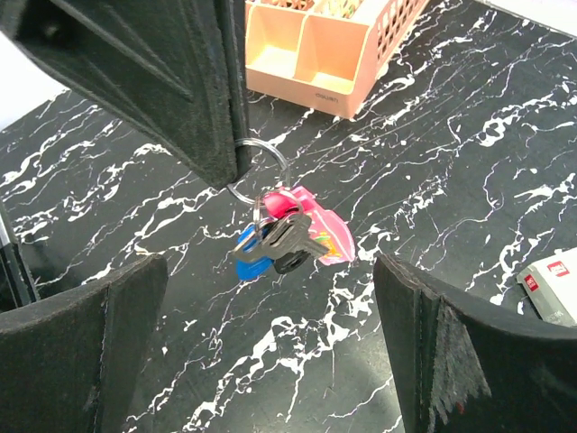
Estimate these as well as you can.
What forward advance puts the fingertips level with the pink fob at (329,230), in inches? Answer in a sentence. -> The gripper's remaining advance to be level with the pink fob at (329,230) is 0.7 inches.
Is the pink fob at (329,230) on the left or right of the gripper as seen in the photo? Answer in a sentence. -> To bring the tool in line with the pink fob at (329,230), nudge it right.
